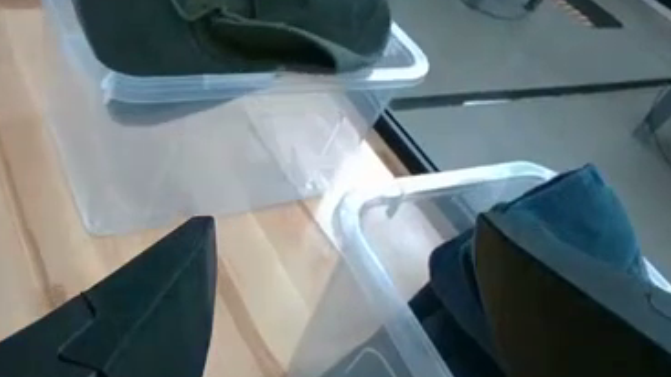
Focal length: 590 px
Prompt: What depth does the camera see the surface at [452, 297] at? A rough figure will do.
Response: Roughly 33 cm from the viewpoint.

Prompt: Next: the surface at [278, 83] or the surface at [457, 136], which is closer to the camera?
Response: That's the surface at [278, 83].

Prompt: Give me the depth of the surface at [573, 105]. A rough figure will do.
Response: That's 289 cm.

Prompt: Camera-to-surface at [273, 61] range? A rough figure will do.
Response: Roughly 35 cm.

